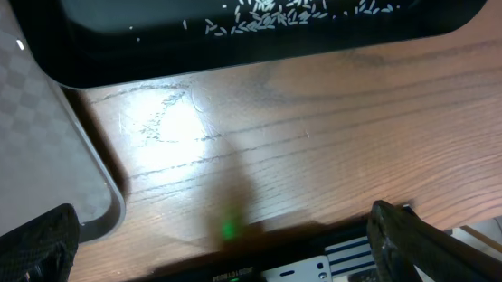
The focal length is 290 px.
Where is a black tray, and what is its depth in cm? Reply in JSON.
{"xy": [111, 41], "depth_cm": 20.4}
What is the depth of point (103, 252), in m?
0.303
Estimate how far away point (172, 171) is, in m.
0.264
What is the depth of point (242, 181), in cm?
27.6
